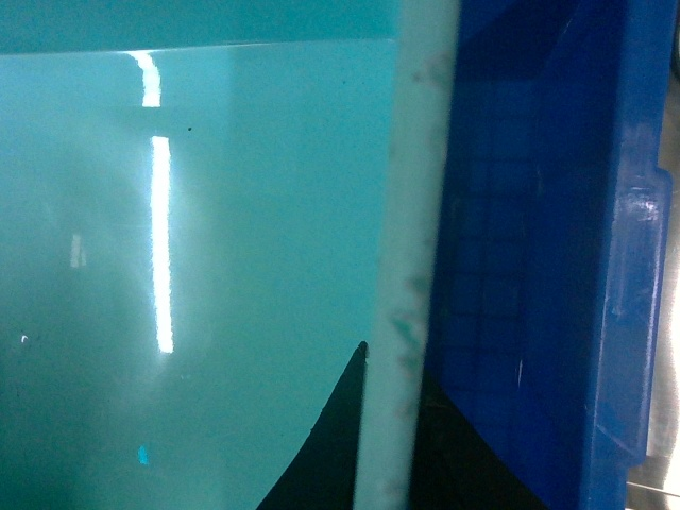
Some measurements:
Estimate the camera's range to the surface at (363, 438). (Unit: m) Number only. 0.067
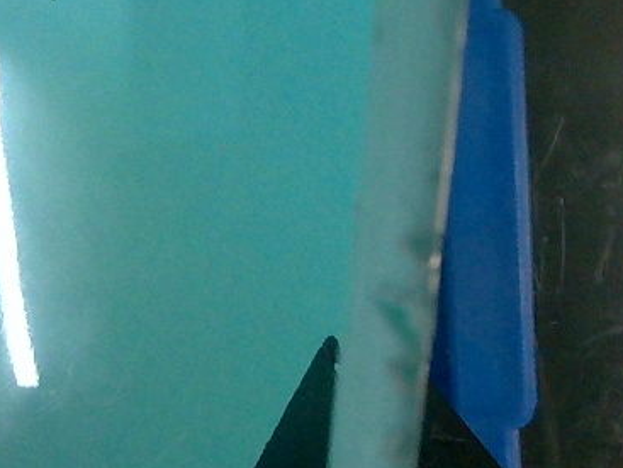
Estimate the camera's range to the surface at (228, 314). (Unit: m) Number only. 0.159
